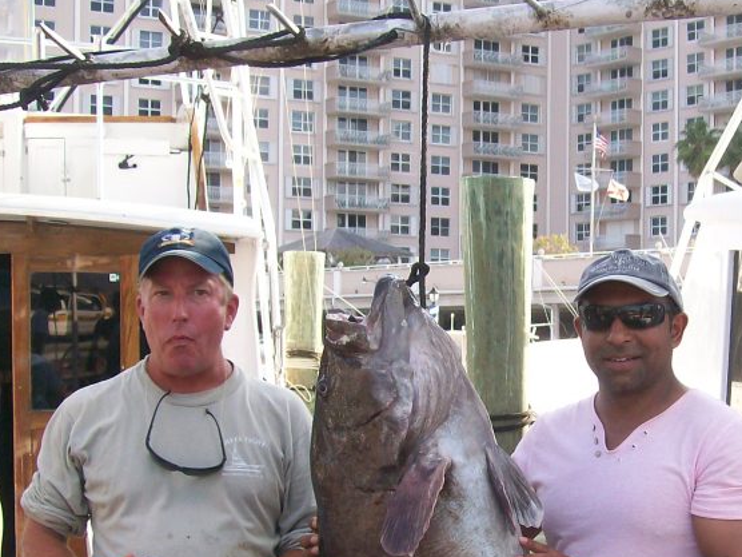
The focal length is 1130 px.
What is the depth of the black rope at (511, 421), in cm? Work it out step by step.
Opposite edges: (490, 423), (534, 421)
Physical span ~ 21.9 cm
Apparent span = sqrt((534 - 490)**2 + (423 - 421)**2) = 44 px
Distance from the camera = focal length * physical span / apparent span = 1130 * 21.9 / 44 = 562.4 cm
